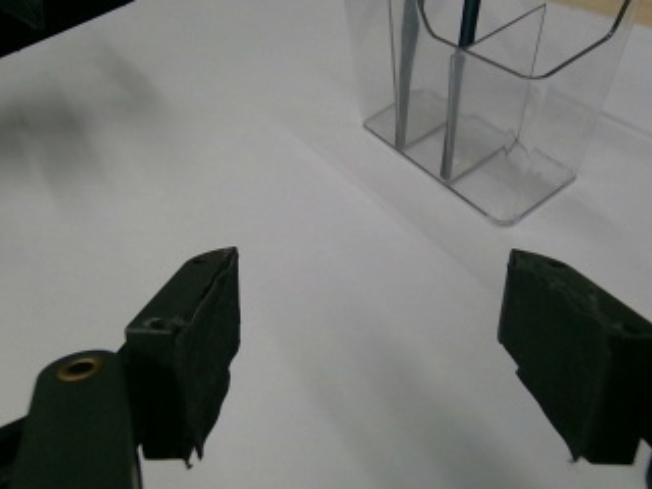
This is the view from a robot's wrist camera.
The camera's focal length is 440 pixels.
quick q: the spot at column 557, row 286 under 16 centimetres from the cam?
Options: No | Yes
Yes
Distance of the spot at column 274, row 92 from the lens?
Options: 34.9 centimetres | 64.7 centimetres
34.9 centimetres
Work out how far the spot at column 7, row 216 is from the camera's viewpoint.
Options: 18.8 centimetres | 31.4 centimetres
31.4 centimetres
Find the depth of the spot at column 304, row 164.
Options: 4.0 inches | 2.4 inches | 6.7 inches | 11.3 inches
11.3 inches
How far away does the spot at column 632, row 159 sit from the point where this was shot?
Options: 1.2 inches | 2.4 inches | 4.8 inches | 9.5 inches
9.5 inches
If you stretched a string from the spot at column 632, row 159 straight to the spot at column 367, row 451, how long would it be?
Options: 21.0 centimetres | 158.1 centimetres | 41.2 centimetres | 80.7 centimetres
21.0 centimetres
